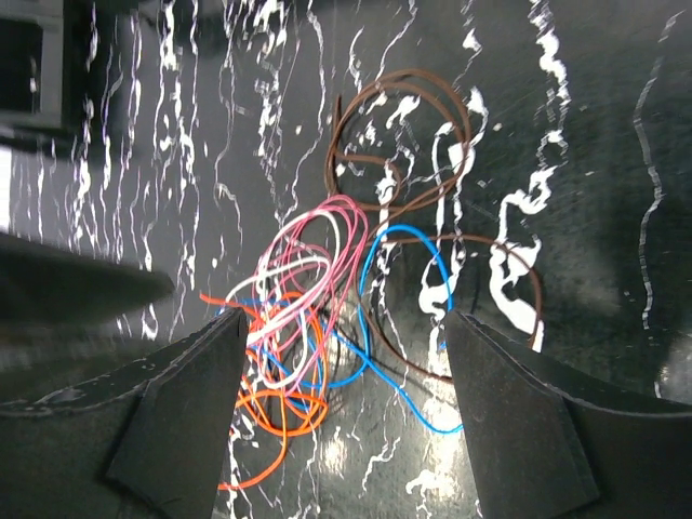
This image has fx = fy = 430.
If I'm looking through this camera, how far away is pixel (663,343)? about 17.3 centimetres
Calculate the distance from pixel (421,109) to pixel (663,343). about 16.4 centimetres
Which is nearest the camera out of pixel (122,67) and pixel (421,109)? pixel (421,109)
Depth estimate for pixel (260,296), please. about 30.9 centimetres
